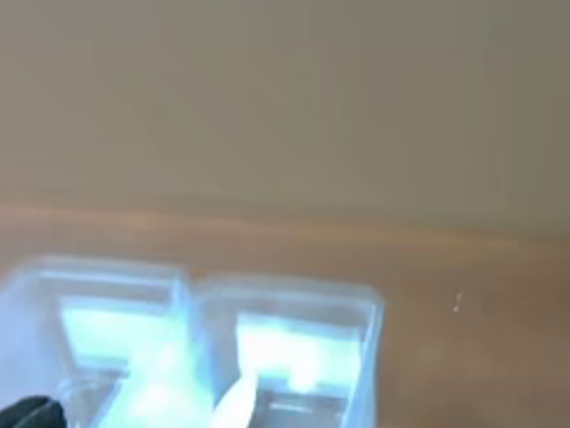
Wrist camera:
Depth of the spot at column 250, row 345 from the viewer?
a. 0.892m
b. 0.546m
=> b. 0.546m
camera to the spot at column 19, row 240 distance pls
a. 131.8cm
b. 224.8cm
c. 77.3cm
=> c. 77.3cm
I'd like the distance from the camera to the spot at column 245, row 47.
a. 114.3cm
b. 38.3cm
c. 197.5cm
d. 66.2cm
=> d. 66.2cm
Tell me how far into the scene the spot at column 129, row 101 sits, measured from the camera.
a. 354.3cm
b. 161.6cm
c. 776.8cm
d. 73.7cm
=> d. 73.7cm
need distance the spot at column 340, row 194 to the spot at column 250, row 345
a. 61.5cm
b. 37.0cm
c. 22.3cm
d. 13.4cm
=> c. 22.3cm
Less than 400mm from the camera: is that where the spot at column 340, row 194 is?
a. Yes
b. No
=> b. No
